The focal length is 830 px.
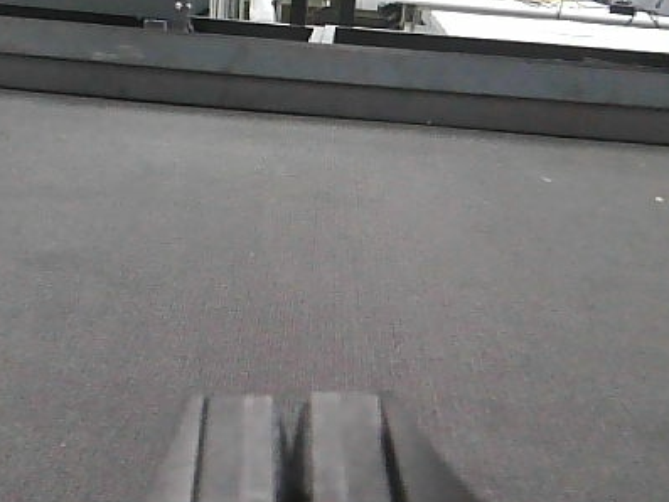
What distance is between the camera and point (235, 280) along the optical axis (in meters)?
0.526

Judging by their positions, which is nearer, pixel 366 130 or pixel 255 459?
pixel 255 459

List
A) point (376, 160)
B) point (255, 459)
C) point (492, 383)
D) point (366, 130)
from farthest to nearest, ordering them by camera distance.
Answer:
point (366, 130), point (376, 160), point (492, 383), point (255, 459)

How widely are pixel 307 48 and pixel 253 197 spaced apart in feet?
0.997

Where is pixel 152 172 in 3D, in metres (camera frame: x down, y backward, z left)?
(-0.068, -0.710, 0.157)

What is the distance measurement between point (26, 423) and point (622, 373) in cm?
30.8

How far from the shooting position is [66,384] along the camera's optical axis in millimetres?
397

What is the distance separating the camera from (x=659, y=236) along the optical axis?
0.673 m

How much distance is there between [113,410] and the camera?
0.382 metres

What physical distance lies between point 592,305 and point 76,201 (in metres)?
0.377

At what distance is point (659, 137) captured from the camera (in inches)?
36.93

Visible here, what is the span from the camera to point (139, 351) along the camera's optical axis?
432mm

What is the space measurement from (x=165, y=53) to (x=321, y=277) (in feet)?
1.566

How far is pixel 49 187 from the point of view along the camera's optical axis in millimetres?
646

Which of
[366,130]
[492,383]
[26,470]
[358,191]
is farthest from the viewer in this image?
[366,130]

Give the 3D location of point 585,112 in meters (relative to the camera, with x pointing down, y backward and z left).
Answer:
(-0.154, -0.932, -0.275)

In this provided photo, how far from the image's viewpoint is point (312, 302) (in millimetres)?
507

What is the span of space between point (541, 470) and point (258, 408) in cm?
29.8

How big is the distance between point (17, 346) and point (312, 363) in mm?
154

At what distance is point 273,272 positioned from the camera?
1.780 ft

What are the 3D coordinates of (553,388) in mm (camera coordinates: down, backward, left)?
(71, -442, -113)

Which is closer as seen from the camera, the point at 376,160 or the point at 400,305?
the point at 400,305

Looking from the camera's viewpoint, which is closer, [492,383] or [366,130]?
[492,383]
